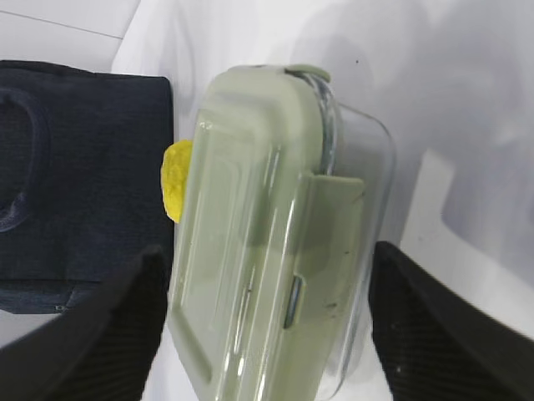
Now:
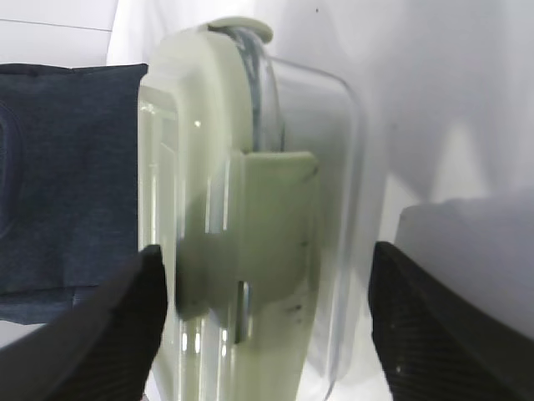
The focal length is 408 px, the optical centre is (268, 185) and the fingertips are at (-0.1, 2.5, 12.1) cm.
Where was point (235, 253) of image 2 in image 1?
[294, 253]
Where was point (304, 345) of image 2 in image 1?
[332, 339]
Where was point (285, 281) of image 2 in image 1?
[328, 282]
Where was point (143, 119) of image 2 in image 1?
[200, 137]
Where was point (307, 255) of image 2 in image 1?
[347, 262]
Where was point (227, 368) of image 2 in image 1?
[274, 348]
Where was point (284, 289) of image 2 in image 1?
[326, 288]
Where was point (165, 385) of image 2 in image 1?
[200, 370]
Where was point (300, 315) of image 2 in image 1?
[335, 312]
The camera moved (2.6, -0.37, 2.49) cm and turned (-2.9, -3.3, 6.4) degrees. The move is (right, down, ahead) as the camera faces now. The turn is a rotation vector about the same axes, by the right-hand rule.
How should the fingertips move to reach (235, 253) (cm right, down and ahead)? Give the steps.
Same point in image 1: (294, 253)
Lens distortion: small
With the camera's turn undone = (294, 253) rotated by (2.9, 3.3, -6.4) degrees = (324, 228)
Disparity in x = 324 - 235 = 89 px
Pixels from centre = 324 - 268 = 56 px
Depth = (focal length × move right - pixels from centre × move ahead) / disparity = (408 × 2.6 - 56 × 2.49) / 89 = (1060.8 - 139.44) / 89 = 921.36 / 89 = 10.4 cm
Right of the camera = (x - centre x) × depth / focal length = (235 - 268) × 10.4 / 408 = -0.8 cm
Down from the camera = (y - centre y) × depth / focal length = (253 - 185) × 10.4 / 408 = 1.7 cm
Offset = (right, down, depth) - fingertips = (-0.8, 1.7, 10.4) - (-0.1, 2.5, 12.1) = (-0.7, -0.8, -1.7) cm
If I closed now, would that point be between the fingertips? maybe
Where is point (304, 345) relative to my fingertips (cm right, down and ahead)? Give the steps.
Same point in image 1: (332, 339)
Lens distortion: small
With the camera's turn undone = (332, 339) rotated by (2.9, 3.3, -6.4) degrees = (371, 308)
Disparity in x = 371 - 304 = 67 px
Pixels from centre = 371 - 268 = 103 px
Depth = (focal length × move right - pixels from centre × move ahead) / disparity = (408 × 2.6 - 103 × 2.49) / 67 = (1060.8 - 256.47) / 67 = 804.33 / 67 = 12.0 cm
Right of the camera = (x - centre x) × depth / focal length = (304 - 268) × 12.0 / 408 = 1.1 cm
Down from the camera = (y - centre y) × depth / focal length = (345 - 185) × 12.0 / 408 = 4.7 cm
Offset = (right, down, depth) - fingertips = (1.1, 4.7, 12.0) - (-0.1, 2.5, 12.1) = (1.2, 2.2, -0.1) cm
If I closed now, would that point be between the fingertips? no
